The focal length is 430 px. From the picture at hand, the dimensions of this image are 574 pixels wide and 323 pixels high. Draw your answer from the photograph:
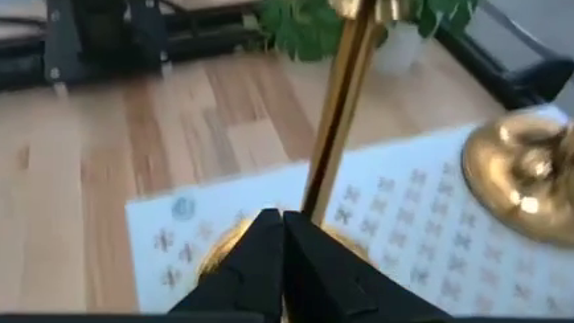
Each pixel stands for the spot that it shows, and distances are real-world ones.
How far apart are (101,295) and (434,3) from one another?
344 millimetres

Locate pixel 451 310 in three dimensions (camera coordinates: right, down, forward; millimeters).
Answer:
(55, 51, 153)

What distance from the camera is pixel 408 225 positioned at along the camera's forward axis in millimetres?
176

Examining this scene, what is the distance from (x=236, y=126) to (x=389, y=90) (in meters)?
0.162

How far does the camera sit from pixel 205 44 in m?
0.440

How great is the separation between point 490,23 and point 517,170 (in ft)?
7.415

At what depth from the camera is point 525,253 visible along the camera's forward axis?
0.170 meters

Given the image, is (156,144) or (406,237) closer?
(406,237)

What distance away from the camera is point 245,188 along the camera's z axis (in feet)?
0.599

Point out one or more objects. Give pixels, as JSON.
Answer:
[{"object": "gold stem", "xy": [314, 199]}]

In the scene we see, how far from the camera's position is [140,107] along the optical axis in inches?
15.74

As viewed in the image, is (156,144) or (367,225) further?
(156,144)

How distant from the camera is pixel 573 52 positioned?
6.681 feet

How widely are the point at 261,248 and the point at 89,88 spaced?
0.396 meters

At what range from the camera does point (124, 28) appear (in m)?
0.405

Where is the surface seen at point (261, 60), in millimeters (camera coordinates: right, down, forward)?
(-29, -109, 459)

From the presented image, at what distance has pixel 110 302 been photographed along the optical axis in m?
0.279
